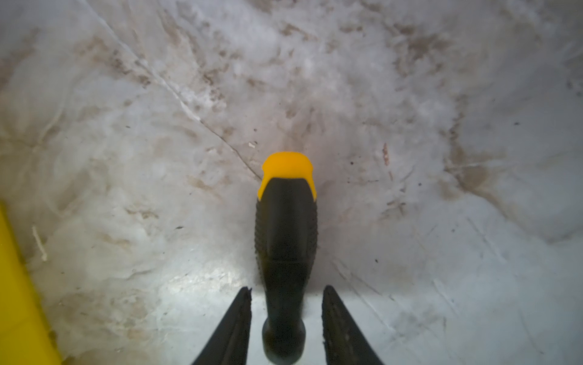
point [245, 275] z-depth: 10.5 cm.
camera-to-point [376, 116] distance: 9.2 cm.
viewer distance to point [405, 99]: 9.1 cm.
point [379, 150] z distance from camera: 9.4 cm.
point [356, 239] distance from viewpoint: 10.1 cm.
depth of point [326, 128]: 9.3 cm.
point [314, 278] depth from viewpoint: 10.4 cm.
